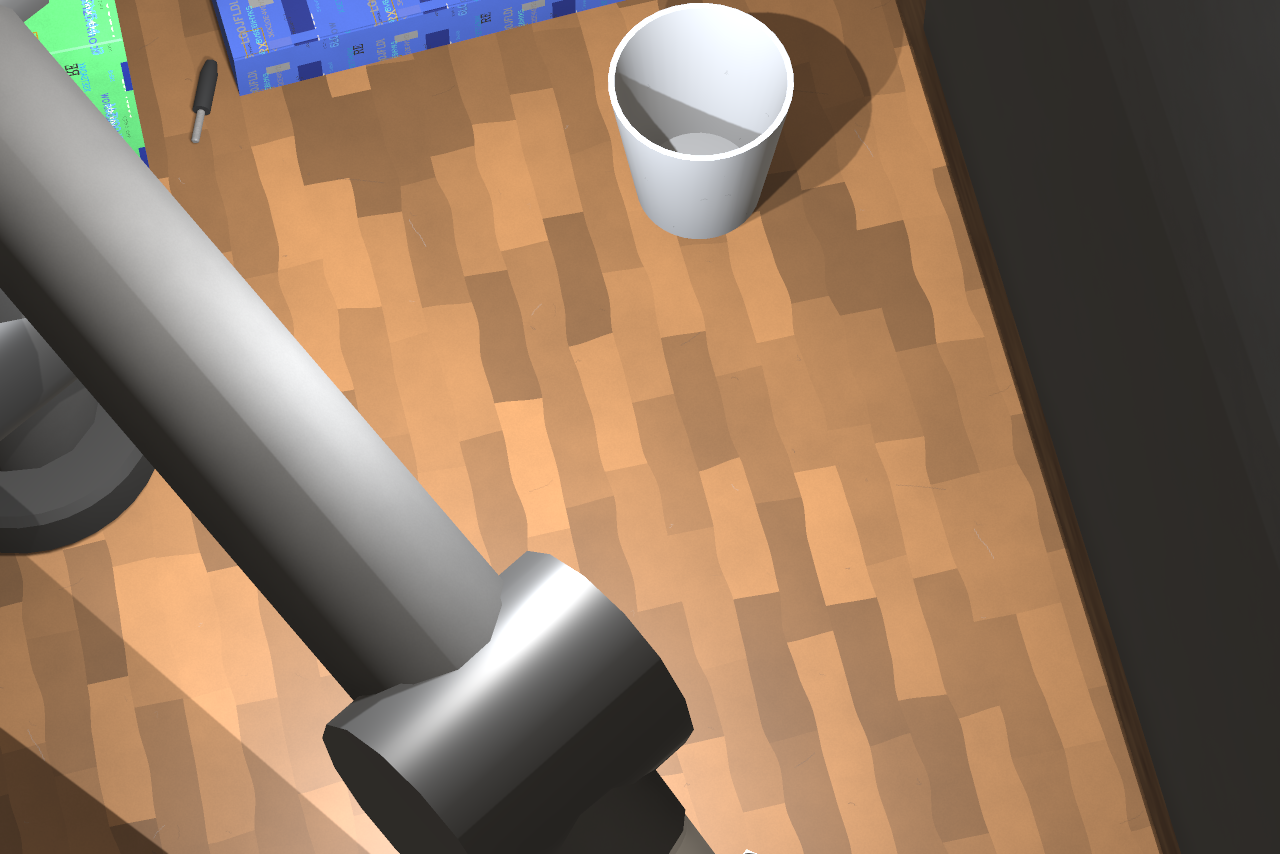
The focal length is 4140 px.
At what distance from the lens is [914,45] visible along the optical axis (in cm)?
293.5

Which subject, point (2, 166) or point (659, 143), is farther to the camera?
point (659, 143)

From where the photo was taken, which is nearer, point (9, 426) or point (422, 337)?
point (9, 426)

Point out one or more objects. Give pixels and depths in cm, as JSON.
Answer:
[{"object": "cup", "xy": [700, 108], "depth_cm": 202.7}]

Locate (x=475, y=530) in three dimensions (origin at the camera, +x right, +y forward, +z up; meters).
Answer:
(-0.077, 1.947, -0.049)

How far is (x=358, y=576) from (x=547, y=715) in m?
0.092

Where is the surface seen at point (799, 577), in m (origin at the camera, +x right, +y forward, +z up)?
(0.075, 1.936, -0.070)

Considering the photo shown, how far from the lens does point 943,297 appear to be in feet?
6.575

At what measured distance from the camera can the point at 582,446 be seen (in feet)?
6.454

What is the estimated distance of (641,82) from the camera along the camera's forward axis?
1.990 m

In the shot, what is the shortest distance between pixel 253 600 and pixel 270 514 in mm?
319

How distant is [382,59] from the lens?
206.5 centimetres

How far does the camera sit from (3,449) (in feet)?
6.243

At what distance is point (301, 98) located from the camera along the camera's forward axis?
6.746 feet

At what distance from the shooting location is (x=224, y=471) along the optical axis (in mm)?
1619

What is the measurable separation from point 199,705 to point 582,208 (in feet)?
1.040

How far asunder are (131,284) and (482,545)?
1.197ft

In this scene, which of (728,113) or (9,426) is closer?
(9,426)
